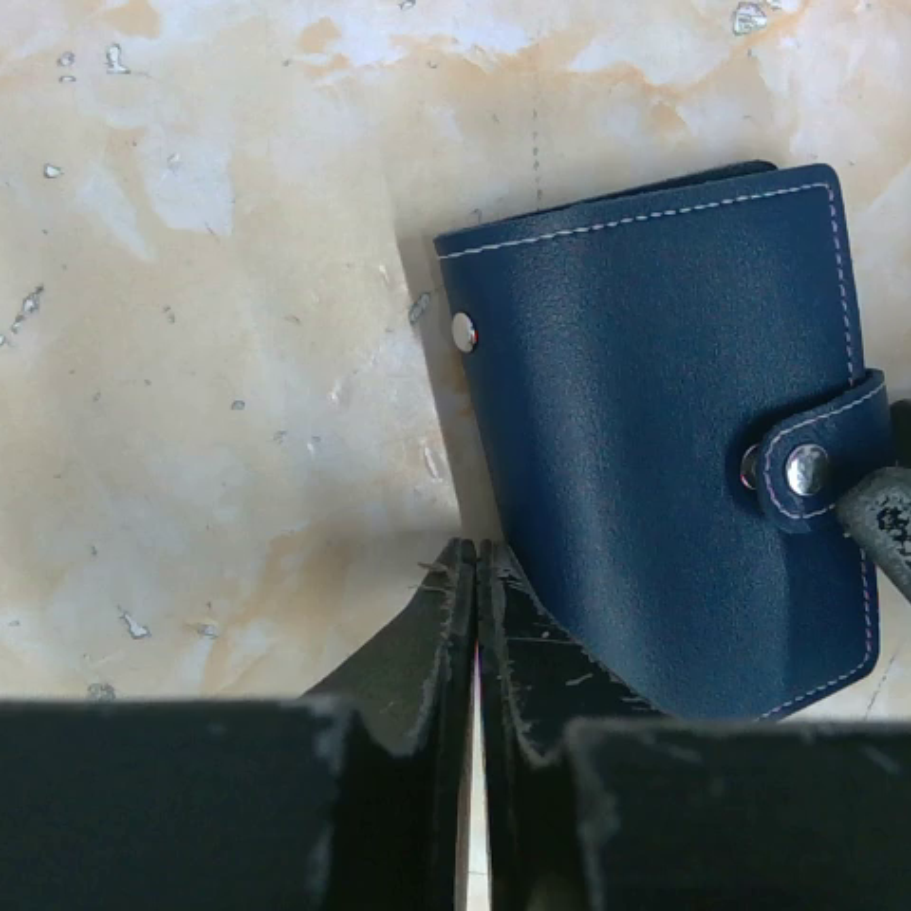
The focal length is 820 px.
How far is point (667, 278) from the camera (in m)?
0.139
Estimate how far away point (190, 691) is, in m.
0.139
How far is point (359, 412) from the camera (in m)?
0.142
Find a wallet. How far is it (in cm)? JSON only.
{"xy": [678, 393], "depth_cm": 14.3}
